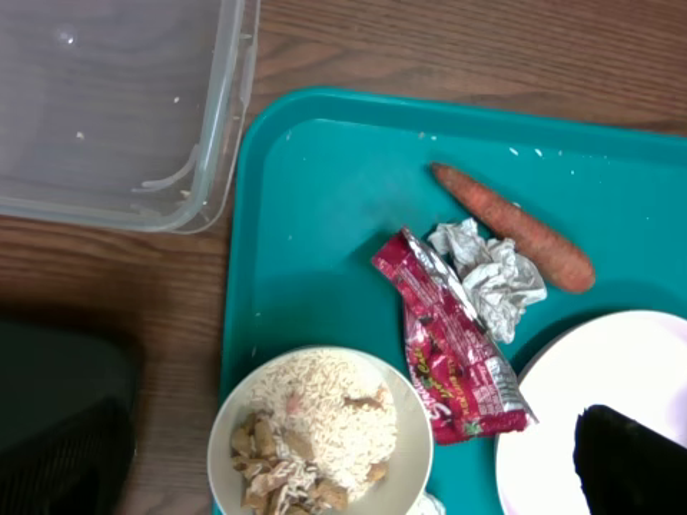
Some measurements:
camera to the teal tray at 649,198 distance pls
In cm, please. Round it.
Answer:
The depth is 32 cm.
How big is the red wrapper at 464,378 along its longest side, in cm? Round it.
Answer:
Roughly 13 cm at its longest.
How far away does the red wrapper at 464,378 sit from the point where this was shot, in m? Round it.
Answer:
It's about 0.27 m away.
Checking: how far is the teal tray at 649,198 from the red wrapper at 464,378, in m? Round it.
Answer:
About 0.18 m apart.
